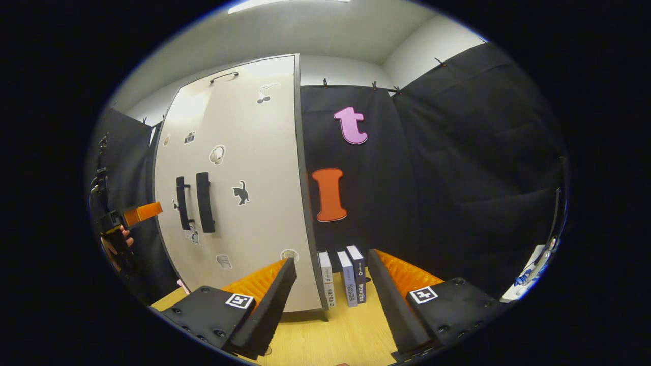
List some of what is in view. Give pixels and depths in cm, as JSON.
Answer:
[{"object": "cabinet", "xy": [239, 203], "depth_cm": 34.7}]

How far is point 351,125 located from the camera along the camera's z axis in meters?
1.021

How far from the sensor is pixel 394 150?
1.013m

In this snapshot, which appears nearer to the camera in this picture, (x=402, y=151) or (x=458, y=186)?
(x=458, y=186)

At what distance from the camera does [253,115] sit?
0.365 m

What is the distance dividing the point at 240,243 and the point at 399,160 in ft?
3.388

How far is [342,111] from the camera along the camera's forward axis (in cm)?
102.8

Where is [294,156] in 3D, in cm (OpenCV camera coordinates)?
(-7.5, -8.1, 37.5)

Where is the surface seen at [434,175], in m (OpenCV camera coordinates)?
(0.665, -0.079, 0.837)

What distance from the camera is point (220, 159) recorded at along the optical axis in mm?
345

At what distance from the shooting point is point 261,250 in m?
0.351

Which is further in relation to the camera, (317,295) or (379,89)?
(379,89)

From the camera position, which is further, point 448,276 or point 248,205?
point 448,276

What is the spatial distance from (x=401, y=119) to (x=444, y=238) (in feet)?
3.231

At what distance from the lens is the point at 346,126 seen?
1.018 metres

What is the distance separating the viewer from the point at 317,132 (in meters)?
0.997

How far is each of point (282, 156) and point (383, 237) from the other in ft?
2.923

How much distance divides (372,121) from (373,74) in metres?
0.808
